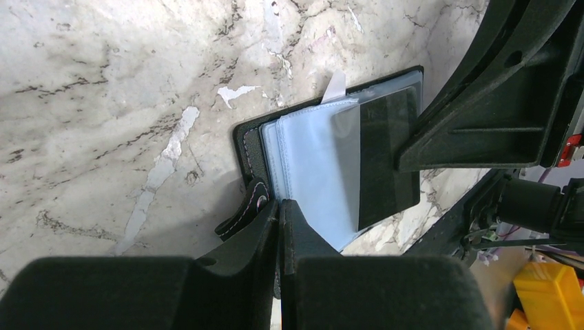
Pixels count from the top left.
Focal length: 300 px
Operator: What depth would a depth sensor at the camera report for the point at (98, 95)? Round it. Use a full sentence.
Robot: Along the camera's viewing axis, the point at (98, 95) is 10cm out.
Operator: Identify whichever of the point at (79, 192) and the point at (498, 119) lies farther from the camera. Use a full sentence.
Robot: When the point at (79, 192) and the point at (498, 119) are compared by camera distance, the farther is the point at (498, 119).
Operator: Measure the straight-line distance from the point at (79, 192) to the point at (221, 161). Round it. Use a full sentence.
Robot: The segment joining the point at (79, 192) and the point at (221, 161) has a length of 5cm.
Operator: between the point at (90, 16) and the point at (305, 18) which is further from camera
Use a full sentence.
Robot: Out of the point at (90, 16) and the point at (305, 18), the one further from the camera is the point at (305, 18).
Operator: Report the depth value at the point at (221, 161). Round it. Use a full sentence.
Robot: In camera coordinates, the point at (221, 161) has a depth of 13cm.
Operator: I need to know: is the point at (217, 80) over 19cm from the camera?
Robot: no
